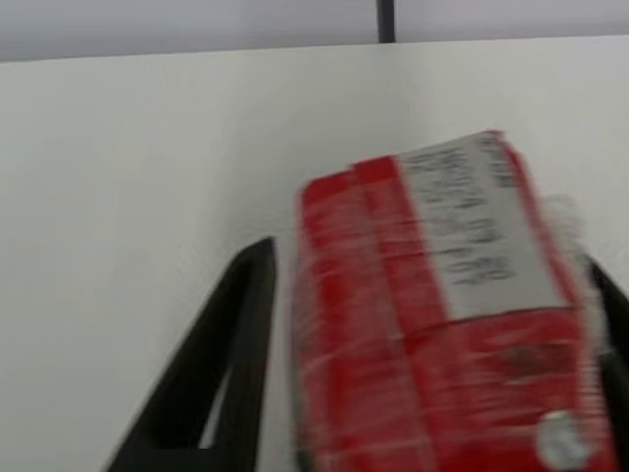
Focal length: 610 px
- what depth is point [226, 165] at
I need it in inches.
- 7.9 inches.
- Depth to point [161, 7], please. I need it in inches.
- 9.2 inches.
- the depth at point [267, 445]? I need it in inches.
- 5.8 inches.
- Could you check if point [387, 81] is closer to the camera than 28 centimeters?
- Yep.
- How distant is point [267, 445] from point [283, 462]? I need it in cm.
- 0.6 centimeters.
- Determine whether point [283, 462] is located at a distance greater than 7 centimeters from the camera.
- Yep.
